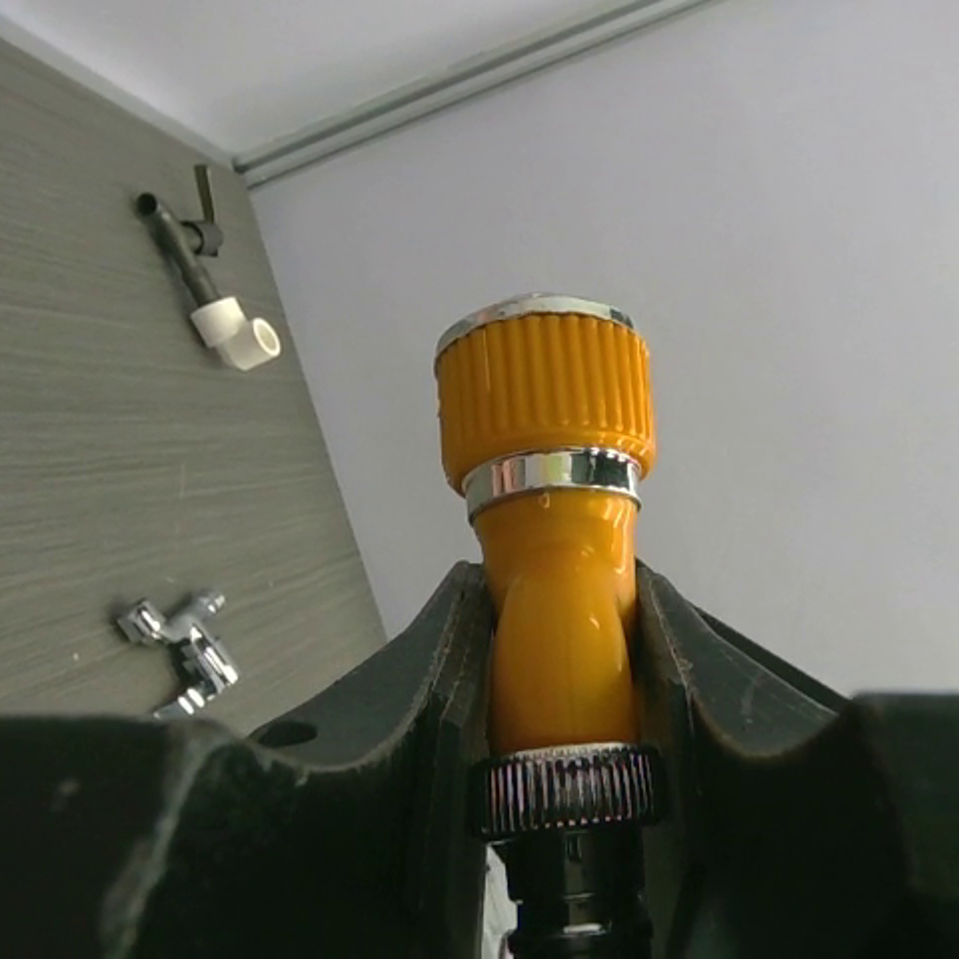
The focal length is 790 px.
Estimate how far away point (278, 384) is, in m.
0.738
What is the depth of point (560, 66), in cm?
79.6
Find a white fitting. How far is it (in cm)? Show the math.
Pixel: (246, 344)
Edge pixels: (206, 306), (267, 360)
Size in pixels = √((267 − 206)² + (360 − 306)²) = 81 px
Actual size ≈ 6.1 cm
Depth = focal length × actual size ÷ size in pixels = 790 × 6.1 ÷ 81 = 59.5 cm
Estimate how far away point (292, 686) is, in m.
0.615
